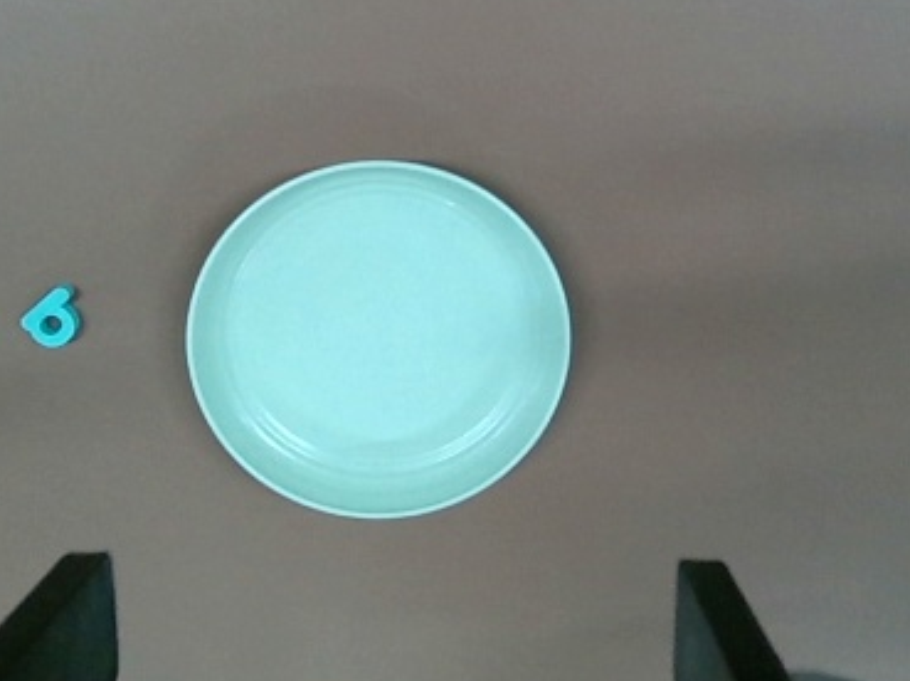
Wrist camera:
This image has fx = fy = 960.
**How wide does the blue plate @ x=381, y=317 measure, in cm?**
About 19.8 centimetres, judging by the image.

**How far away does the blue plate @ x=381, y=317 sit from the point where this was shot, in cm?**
51.1 centimetres from the camera.

